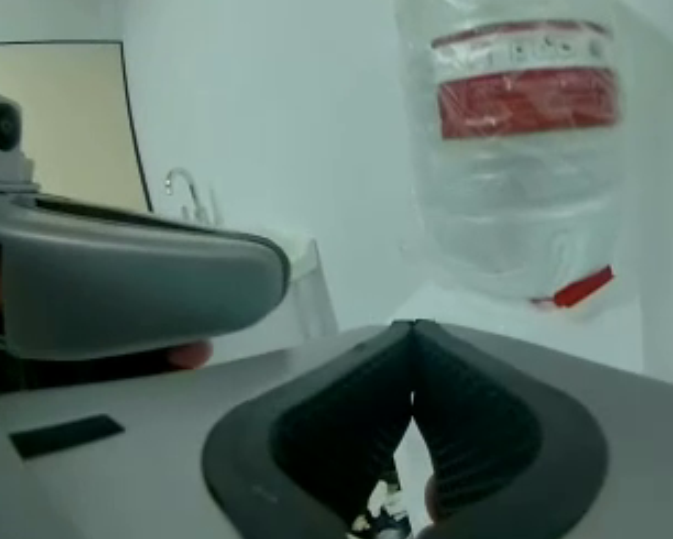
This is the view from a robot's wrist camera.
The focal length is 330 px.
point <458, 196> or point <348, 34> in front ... point <458, 196>
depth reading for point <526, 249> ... 11.2 inches
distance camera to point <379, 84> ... 22.2 inches
